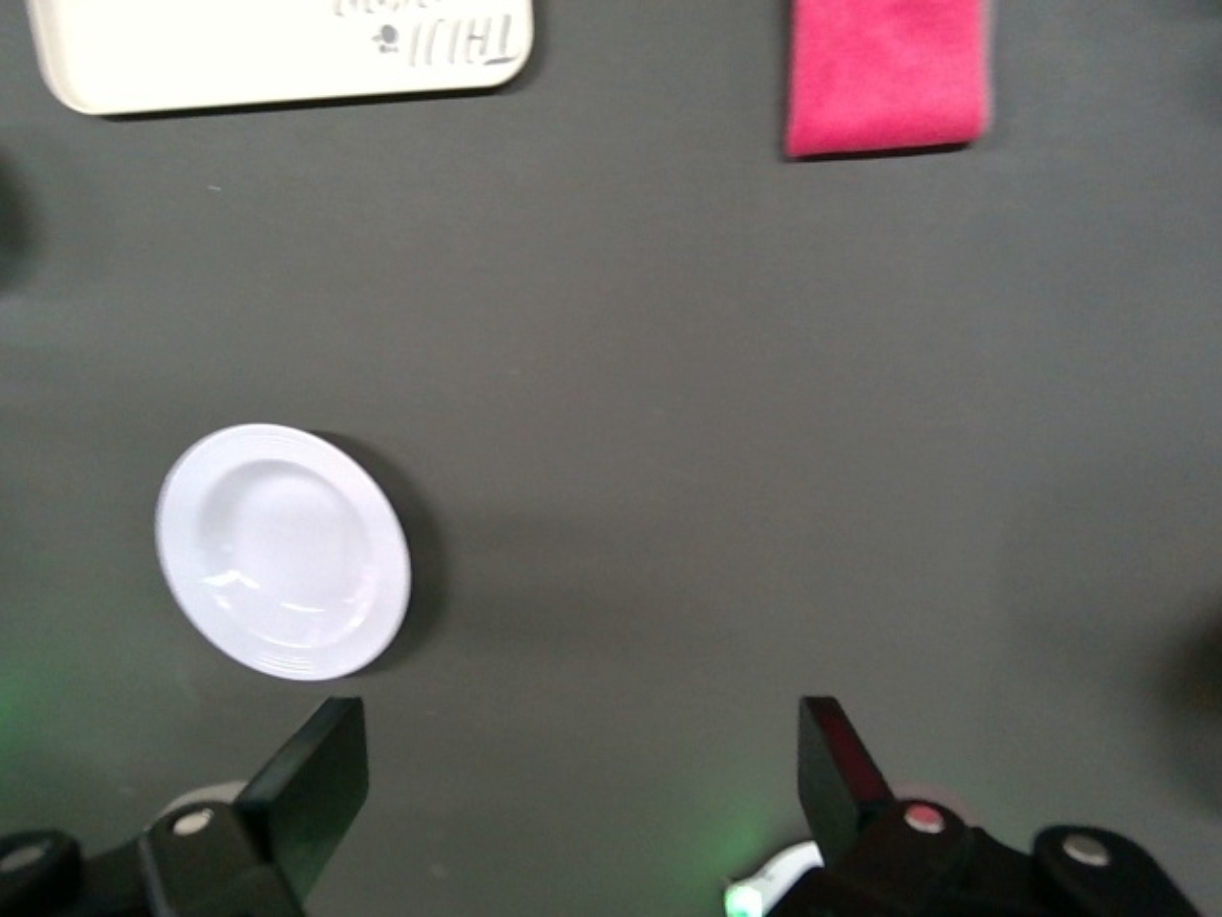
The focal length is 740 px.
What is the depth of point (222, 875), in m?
0.089
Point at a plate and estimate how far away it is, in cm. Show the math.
Position in the image: (281, 545)
Edges: (184, 453), (381, 650)
Apparent span = √((381 - 184)² + (650 - 453)²) = 279 px
True span ≈ 22.5 cm
Distance = focal length · true span / apparent span = 740 · 22.5 / 279 = 59.7 cm
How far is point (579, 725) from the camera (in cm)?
62.6
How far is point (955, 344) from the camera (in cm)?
50.4
